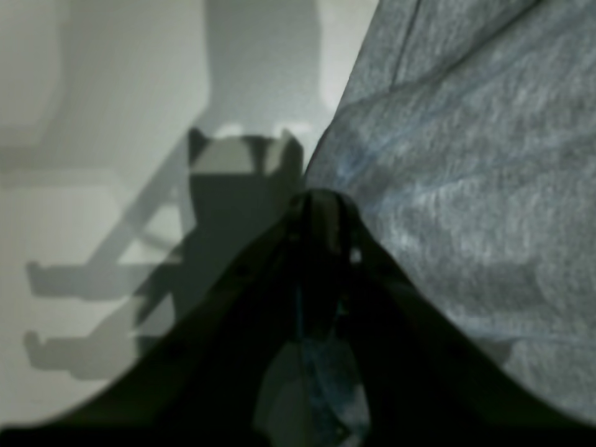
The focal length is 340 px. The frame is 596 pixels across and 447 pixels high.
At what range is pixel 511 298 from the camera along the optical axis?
0.146m

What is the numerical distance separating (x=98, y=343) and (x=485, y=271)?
0.190 metres

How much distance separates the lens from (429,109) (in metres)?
0.135

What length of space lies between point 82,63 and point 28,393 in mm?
170

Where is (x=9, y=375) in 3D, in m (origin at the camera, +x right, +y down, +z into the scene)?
(-0.151, 0.080, 0.182)

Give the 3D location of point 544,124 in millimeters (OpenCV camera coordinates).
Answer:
(102, -41, 134)

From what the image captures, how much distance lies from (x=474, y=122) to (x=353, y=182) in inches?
2.16

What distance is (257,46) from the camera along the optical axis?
14.2 cm

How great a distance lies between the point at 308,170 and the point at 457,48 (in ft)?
0.263

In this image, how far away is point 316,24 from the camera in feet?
0.455

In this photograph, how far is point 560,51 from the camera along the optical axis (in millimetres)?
129

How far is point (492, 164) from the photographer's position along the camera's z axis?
0.140 meters

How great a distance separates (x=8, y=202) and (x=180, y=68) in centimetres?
10.4

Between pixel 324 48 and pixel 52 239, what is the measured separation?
0.153 metres

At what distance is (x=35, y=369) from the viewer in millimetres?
180

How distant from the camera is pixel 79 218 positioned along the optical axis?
163mm

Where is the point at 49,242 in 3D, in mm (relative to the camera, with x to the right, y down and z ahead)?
(-118, 9, 167)

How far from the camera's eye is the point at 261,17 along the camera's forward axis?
0.139 meters
